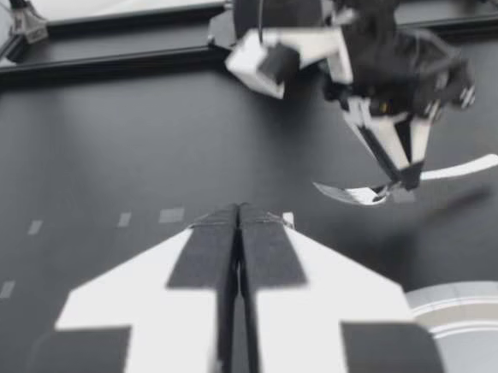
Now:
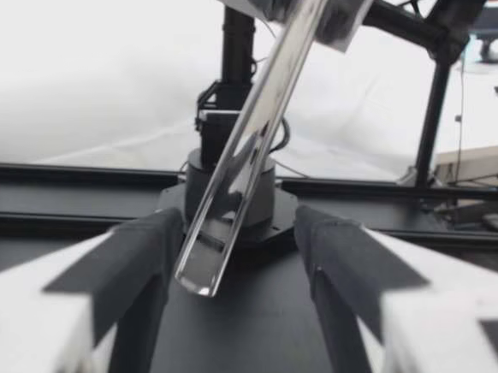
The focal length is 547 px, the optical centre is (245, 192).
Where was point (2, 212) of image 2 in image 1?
[67, 61]
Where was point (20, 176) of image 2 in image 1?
[77, 31]
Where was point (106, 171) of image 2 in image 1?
[155, 12]
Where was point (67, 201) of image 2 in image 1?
[124, 45]
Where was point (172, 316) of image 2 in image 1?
[237, 123]
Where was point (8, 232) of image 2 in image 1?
[77, 78]
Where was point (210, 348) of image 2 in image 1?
[275, 143]
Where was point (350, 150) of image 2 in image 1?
out of view
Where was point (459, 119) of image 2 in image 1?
out of view
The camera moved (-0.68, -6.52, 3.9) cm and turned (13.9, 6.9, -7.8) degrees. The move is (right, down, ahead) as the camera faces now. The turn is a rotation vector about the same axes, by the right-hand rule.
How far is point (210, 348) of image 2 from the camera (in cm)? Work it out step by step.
Same point in image 1: (275, 143)
Lens distortion: small
Without the rotation = (275, 143) rotated by (-13.9, -6.9, 7.8) degrees = (206, 276)
Parallax in y = 276 - 348 = -72 px
Pixels from centre = 276 - 192 = 84 px
Depth = (focal length × move down - pixels from centre × move ahead) / parallax = (547 × (-6.52) - 84 × 3.9) / (-72) = (-3566.44 - 327.6) / (-72) = -3894.04 / (-72) = 54.1 cm
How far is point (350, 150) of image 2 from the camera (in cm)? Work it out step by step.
Same point in image 1: out of view, so can't triangulate
Depth by eye ≈ 100.4 cm
